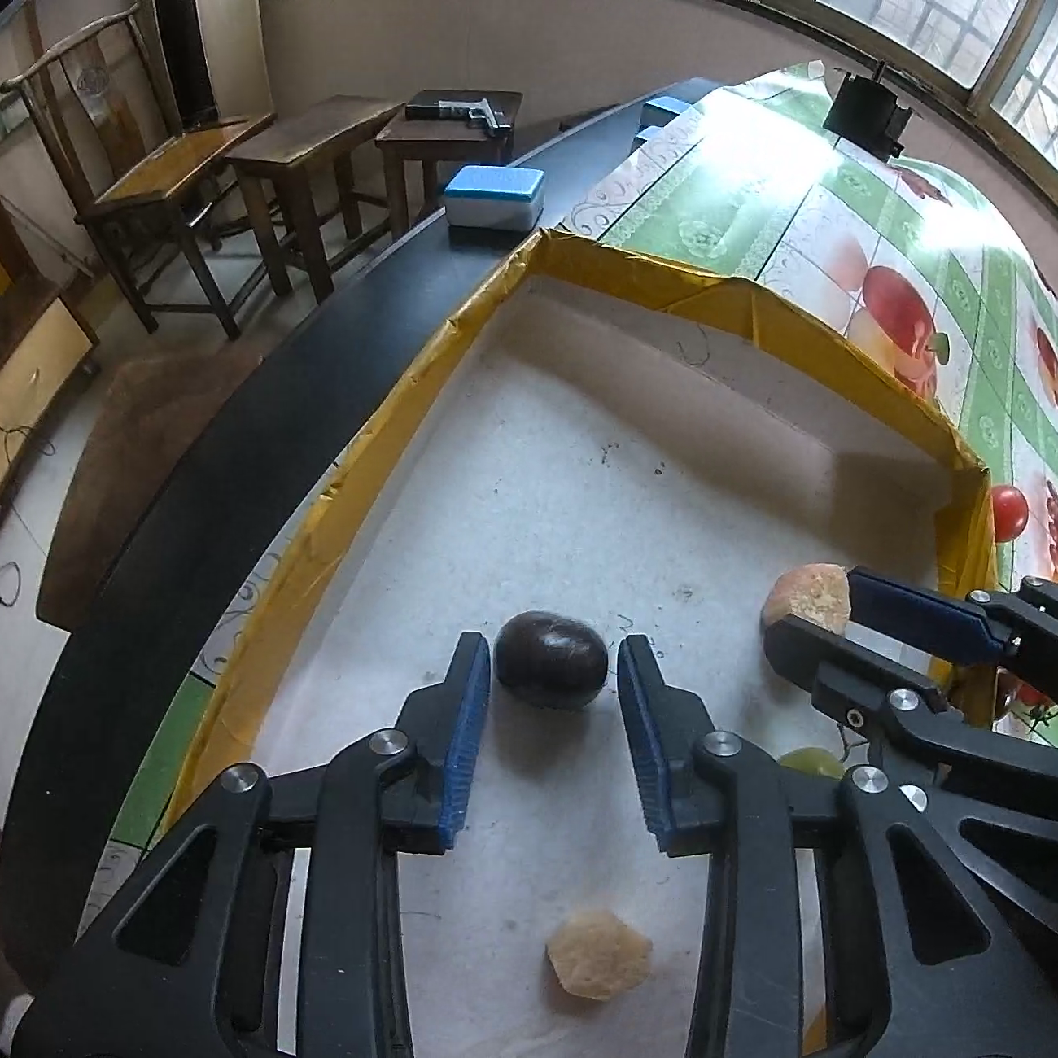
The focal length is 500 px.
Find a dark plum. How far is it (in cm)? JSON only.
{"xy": [551, 660], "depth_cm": 11.1}
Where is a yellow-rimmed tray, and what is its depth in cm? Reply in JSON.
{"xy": [728, 284], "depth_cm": 13.1}
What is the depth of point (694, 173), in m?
0.184
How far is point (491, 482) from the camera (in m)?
0.142
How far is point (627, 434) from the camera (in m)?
0.154
